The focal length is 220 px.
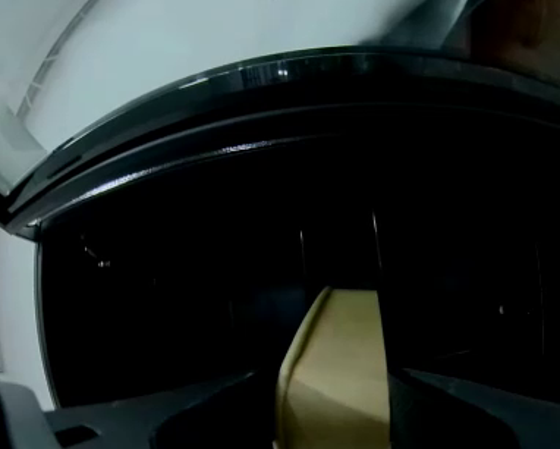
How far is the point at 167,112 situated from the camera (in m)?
0.142

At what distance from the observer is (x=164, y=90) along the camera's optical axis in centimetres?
13.9

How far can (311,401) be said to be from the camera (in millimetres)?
73

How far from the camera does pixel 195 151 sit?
0.146 m

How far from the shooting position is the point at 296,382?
3.13 inches

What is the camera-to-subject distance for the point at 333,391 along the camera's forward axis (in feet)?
0.241

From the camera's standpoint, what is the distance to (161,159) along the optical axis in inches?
5.93

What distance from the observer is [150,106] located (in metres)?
0.143

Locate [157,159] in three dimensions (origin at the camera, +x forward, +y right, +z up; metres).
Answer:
(0.151, -0.085, 0.046)

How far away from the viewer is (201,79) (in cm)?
13.3
